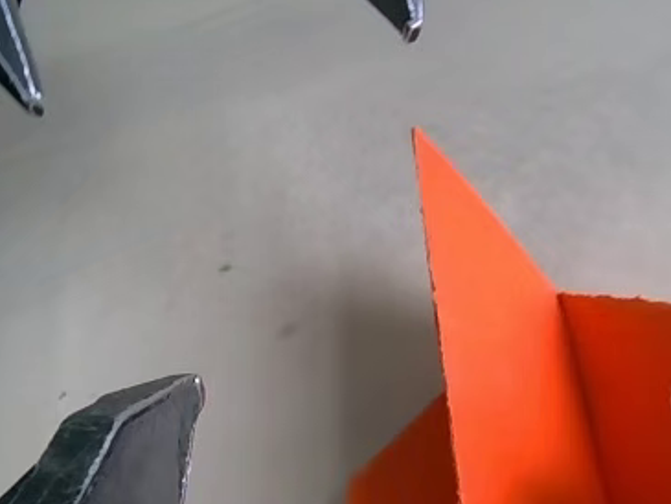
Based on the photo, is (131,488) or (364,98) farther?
(364,98)

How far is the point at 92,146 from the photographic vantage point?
0.27 meters

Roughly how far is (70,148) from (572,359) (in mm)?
207

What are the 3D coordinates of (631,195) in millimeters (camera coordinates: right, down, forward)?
(80, -15, 190)

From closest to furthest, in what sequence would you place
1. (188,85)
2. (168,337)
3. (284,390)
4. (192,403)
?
(192,403)
(284,390)
(168,337)
(188,85)

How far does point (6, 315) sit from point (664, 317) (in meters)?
0.19

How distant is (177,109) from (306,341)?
0.13 meters

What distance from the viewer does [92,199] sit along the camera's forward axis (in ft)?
0.82

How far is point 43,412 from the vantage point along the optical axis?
0.632ft

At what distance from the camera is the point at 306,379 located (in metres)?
0.18

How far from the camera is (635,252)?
176 mm

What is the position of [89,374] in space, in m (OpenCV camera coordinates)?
(-0.067, 0.034, 0.199)

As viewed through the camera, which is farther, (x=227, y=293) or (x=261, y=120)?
(x=261, y=120)

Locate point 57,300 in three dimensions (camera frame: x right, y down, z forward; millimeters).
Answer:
(-83, 15, 222)

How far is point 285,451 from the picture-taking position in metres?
0.16

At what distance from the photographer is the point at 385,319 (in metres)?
0.18

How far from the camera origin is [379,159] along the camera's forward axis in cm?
23.3

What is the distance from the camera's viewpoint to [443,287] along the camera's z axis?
12.0cm

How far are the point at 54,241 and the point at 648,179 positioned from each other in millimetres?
183

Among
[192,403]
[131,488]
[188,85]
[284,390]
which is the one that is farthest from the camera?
[188,85]

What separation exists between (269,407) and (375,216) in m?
0.07

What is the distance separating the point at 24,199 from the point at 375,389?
160mm

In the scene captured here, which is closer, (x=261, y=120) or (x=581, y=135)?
(x=581, y=135)
